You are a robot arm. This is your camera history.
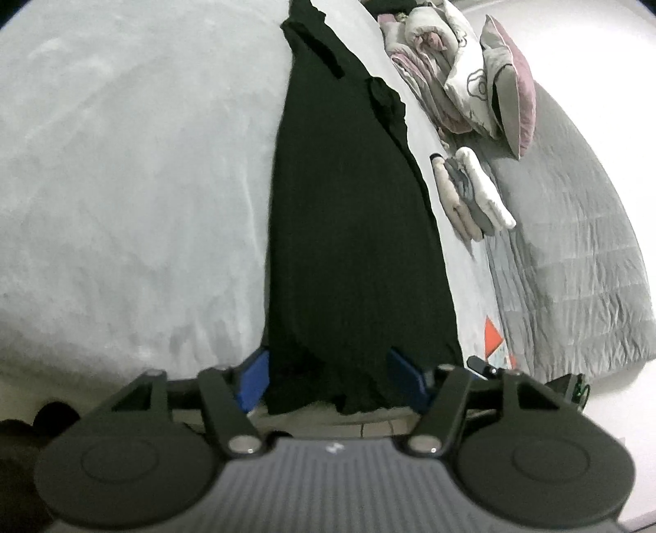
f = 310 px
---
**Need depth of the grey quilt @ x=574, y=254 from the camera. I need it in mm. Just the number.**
810

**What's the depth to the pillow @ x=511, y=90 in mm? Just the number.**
767

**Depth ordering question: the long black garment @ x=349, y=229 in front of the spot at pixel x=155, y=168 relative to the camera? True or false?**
False

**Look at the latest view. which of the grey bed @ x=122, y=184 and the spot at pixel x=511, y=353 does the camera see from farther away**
spot at pixel x=511, y=353

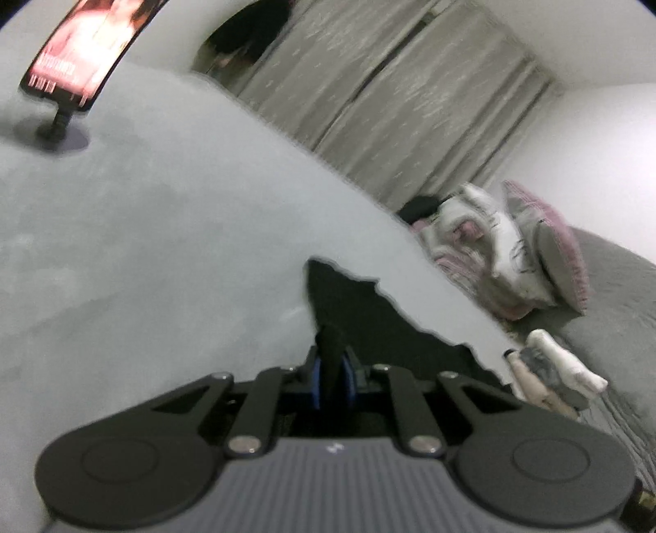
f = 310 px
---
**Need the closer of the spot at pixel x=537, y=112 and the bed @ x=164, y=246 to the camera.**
bed @ x=164, y=246

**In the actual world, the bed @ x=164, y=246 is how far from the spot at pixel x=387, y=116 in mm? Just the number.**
2628

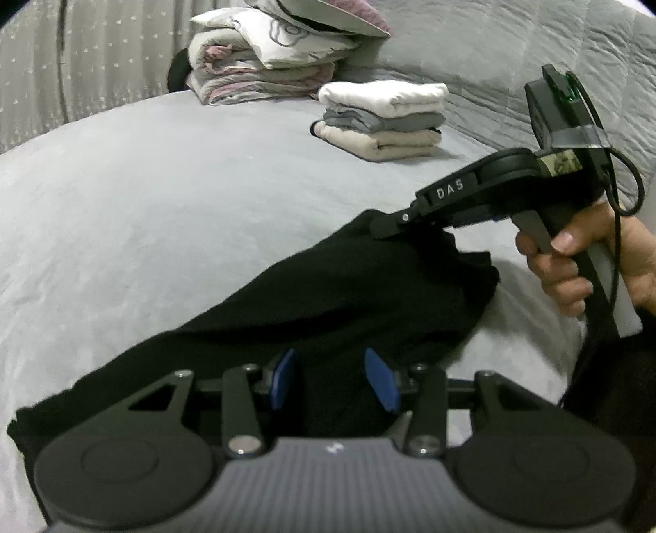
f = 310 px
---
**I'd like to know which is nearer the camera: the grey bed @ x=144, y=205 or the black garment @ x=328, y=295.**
black garment

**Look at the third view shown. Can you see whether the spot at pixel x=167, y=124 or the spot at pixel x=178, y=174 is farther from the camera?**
spot at pixel x=167, y=124

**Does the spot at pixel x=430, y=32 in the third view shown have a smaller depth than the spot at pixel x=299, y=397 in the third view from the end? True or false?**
False

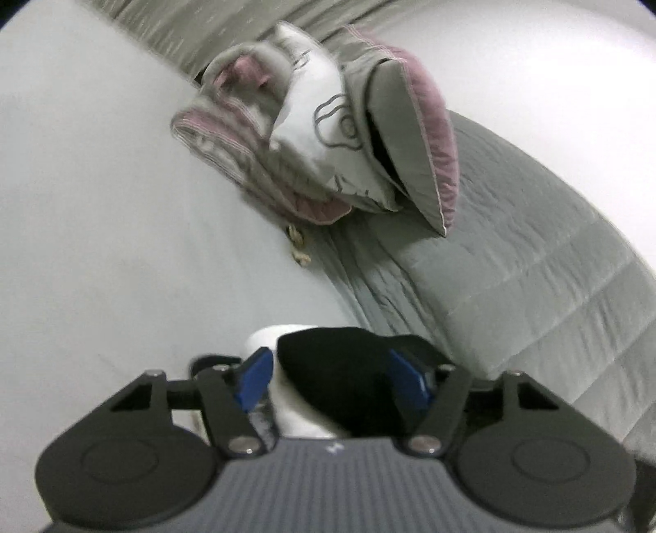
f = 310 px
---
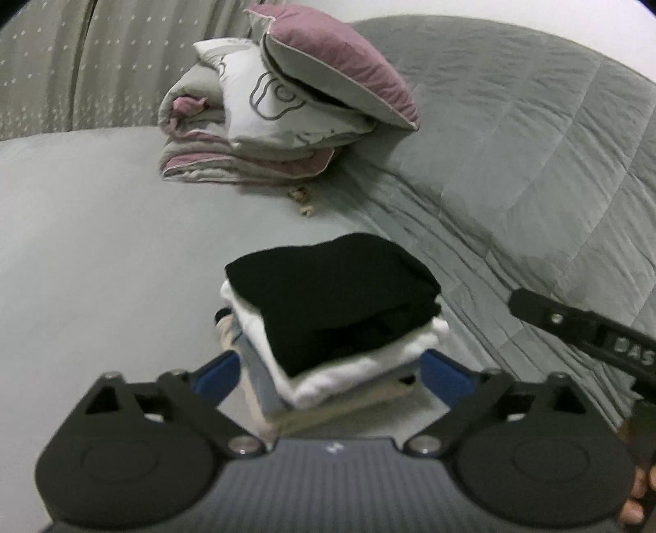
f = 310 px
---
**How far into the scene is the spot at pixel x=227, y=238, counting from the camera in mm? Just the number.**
538

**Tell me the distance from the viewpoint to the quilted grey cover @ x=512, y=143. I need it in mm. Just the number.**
481

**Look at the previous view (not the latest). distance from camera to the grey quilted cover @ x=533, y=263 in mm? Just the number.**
552

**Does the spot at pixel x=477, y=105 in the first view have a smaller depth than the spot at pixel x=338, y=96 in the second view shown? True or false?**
True

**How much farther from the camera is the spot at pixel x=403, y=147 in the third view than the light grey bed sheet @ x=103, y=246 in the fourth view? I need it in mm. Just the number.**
294

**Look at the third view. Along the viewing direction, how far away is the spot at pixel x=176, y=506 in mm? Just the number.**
36

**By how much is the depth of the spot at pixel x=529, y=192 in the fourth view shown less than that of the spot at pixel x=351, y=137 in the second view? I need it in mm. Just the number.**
1770

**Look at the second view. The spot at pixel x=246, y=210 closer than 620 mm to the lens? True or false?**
True

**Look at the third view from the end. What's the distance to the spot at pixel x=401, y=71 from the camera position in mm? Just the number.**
778

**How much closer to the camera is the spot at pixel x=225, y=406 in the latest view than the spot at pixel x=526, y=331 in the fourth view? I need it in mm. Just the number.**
193

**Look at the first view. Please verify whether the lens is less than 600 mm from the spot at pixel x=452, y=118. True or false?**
False

